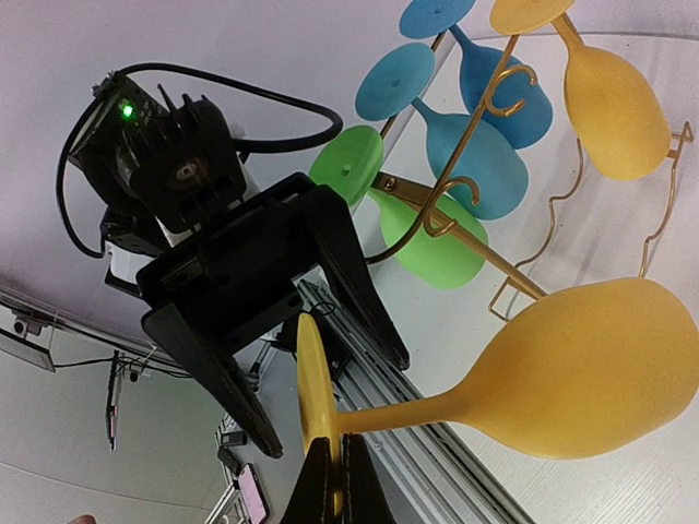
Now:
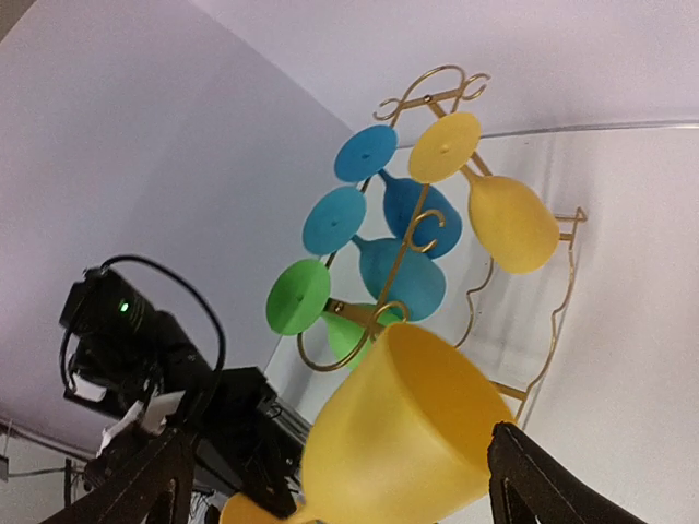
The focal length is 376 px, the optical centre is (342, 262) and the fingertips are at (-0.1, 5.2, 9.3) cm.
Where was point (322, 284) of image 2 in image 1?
[373, 154]
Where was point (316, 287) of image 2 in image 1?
[365, 158]
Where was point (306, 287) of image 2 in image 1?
[354, 159]
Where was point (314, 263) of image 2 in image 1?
[365, 130]
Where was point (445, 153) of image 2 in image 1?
[536, 2]
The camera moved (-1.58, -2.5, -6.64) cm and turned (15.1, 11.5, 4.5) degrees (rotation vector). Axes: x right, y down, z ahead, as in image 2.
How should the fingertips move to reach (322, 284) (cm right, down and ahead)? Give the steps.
Match in image 1: (373, 154)
Lens distortion: small
Corrected for the turn = (373, 154) rotated by (-15.1, -11.5, -4.5) degrees = (293, 257)
Parallax in x = 293 - 322 = -29 px
Pixels from centre = 293 - 342 = -49 px
Depth = (focal length · move right - pixels from centre · move ahead) / parallax = (376 · (-1.58) - (-49) · (-6.64)) / (-29) = (-594.08 - 325.36) / (-29) = -919.44 / (-29) = 31.7 cm
Right of the camera = (x - centre x) · depth / focal length = (322 - 342) · 31.7 / 376 = -1.7 cm
Down from the camera = (y - centre y) · depth / focal length = (284 - 262) · 31.7 / 376 = 1.9 cm
Offset = (right, down, depth) - fingertips = (-1.7, 1.9, 31.7) - (-0.1, 5.2, 9.3) = (-1.6, -3.3, 22.4) cm
Between the fingers? no
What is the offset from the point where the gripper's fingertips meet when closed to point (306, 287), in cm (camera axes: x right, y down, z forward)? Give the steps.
Match in image 1: (354, 159)
Lens distortion: small
Corrected for the turn = (354, 159) rotated by (-15.1, -11.5, -4.5) degrees = (274, 262)
Parallax in x = 274 - 306 = -32 px
Pixels from centre = 274 - 342 = -68 px
Depth = (focal length · move right - pixels from centre · move ahead) / parallax = (376 · (-1.58) - (-68) · (-6.64)) / (-32) = (-594.08 - 451.52) / (-32) = -1045.6 / (-32) = 32.7 cm
Right of the camera = (x - centre x) · depth / focal length = (306 - 342) · 32.7 / 376 = -3.1 cm
Down from the camera = (y - centre y) · depth / focal length = (287 - 262) · 32.7 / 376 = 2.2 cm
Offset = (right, down, depth) - fingertips = (-3.1, 2.2, 32.7) - (-0.1, 5.2, 9.3) = (-3.0, -3.0, 23.4) cm
Between the fingers? no
